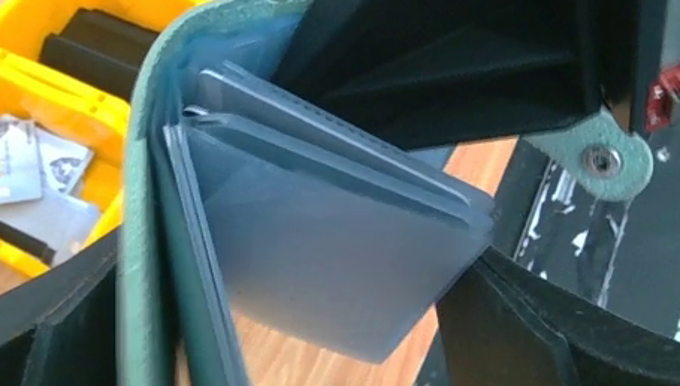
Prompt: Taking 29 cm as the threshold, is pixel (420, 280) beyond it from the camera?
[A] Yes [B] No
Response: B

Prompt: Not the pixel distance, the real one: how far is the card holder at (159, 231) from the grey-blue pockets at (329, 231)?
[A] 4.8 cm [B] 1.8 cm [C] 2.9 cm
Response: C

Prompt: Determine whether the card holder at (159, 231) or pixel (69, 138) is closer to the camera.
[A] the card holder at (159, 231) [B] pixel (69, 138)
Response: A

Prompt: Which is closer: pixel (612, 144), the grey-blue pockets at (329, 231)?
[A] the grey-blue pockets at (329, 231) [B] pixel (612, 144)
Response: A

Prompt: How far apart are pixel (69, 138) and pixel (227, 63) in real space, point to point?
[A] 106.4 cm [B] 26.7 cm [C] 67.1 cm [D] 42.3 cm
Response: D

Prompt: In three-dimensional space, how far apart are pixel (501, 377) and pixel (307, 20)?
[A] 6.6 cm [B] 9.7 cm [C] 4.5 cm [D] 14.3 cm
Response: A

